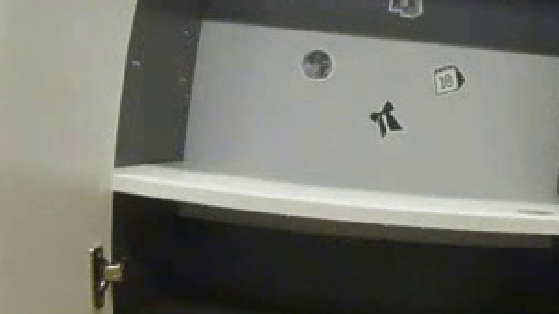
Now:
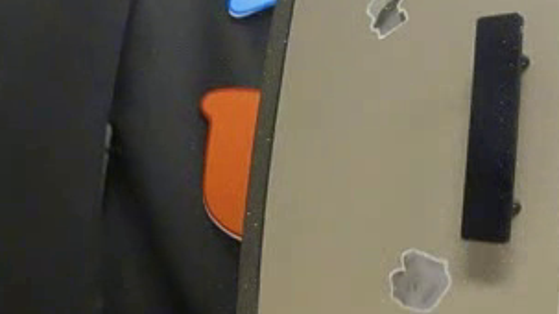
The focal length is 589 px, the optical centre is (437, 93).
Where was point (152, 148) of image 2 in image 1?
hidden
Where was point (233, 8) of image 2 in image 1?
out of view
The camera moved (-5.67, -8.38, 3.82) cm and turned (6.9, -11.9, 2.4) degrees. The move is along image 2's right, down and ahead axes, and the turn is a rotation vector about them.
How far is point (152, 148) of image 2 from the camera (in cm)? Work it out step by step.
In image 1: hidden, so can't triangulate
Depth ≈ 97.8 cm
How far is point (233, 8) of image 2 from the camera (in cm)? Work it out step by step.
In image 1: out of view, so can't triangulate
Depth ≈ 110.4 cm
